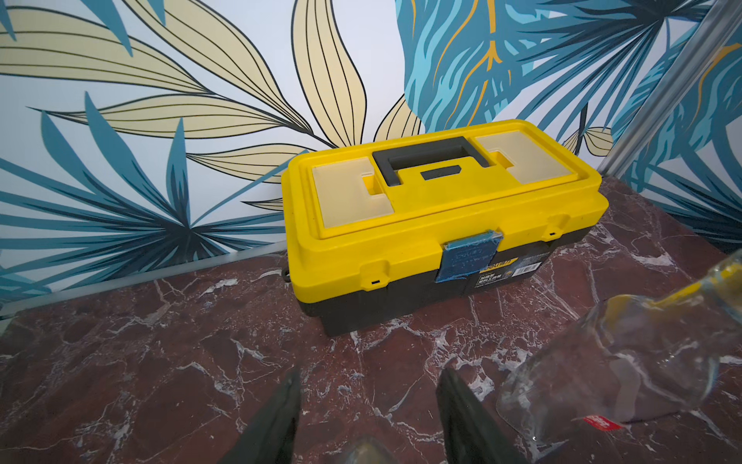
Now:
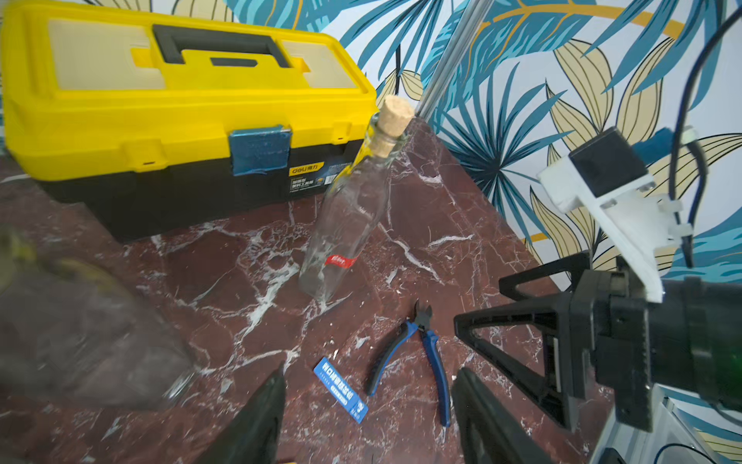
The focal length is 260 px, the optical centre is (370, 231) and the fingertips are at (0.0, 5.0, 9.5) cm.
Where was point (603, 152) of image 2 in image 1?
out of view
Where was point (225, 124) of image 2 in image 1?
[438, 238]
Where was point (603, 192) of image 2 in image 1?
out of view
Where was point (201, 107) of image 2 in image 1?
[424, 227]
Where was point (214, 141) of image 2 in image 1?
[431, 256]
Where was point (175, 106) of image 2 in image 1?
[405, 231]
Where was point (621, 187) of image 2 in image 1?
out of view
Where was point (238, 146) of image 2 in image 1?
[449, 258]
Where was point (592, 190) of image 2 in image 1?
out of view
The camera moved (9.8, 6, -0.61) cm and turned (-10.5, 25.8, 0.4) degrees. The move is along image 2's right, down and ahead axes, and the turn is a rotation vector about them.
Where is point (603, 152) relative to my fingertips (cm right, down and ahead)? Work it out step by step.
In image 1: out of view, so can't triangulate
Depth ≈ 15.2 cm
Right of the camera ≈ 13.7 cm
Down from the camera ≈ -4.3 cm
From the fingertips = (right, down, depth) - fingertips = (13.7, -4.3, 15.2) - (0.0, 5.0, 9.5) = (13.7, -9.3, 5.7) cm
Between the fingers? no
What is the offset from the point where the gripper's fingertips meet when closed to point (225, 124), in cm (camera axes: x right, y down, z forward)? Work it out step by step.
In image 1: (438, 238)
Lens distortion: small
Corrected for the turn = (438, 238) rotated by (10.5, -25.8, -0.4) degrees = (318, 189)
Shift in x = 318 - 225 = 93 px
Pixels from centre = 318 - 370 = -52 px
Depth = (focal length * move right - pixels from centre * move ahead) / shift = (260 * 9.8 - (-52) * (-0.61)) / 93 = (2548 - 31.72) / 93 = 2516.28 / 93 = 27.1 cm
Right of the camera ≈ -15.1 cm
Down from the camera ≈ -10.4 cm
From the fingertips = (right, down, depth) - fingertips = (-15.1, -10.4, 27.1) - (0.0, 5.0, 9.5) = (-15.1, -15.4, 17.6) cm
Between the fingers? no
